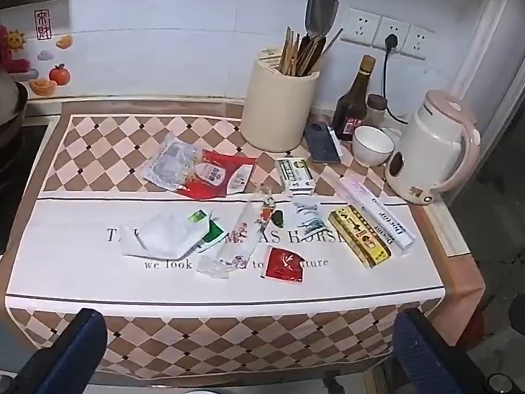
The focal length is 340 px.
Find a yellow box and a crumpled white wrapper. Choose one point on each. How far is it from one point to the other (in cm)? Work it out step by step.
Yellow box: at (359, 236), depth ~ 65.1 cm
Crumpled white wrapper: at (165, 233), depth ~ 61.0 cm
Difference across the image ~ 37.1 cm
Depth difference = 65.1 - 61.0 = 4.1 cm
Straight-line distance = sqrt(difference across the image**2 + depth difference**2) = sqrt(37.1**2 + 4.1**2) = 37.3 cm
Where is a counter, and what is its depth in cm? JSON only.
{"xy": [358, 286], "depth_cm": 59.4}
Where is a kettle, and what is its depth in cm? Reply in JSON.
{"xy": [431, 154], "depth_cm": 66.1}
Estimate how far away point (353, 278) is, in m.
0.605
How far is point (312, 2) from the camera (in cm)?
53.2
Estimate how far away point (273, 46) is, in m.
0.773
